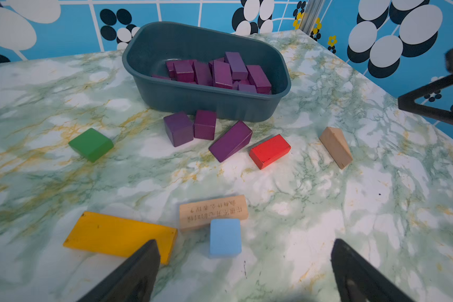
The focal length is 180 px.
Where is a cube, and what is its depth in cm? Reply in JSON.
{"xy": [225, 240], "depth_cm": 17.3}
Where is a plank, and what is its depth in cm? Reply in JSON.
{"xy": [112, 234], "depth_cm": 16.6}
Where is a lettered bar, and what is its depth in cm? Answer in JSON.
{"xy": [213, 211], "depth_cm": 19.9}
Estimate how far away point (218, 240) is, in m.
0.171
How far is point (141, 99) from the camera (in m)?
0.289
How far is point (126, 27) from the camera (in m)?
0.345
